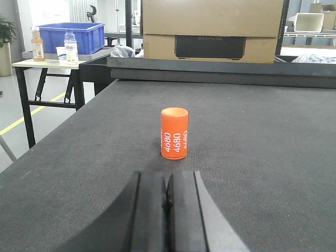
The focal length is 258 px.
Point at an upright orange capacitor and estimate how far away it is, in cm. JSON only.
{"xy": [174, 133], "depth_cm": 41.9}
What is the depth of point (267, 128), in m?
0.57
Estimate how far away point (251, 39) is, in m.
0.89
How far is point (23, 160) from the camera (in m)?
0.45
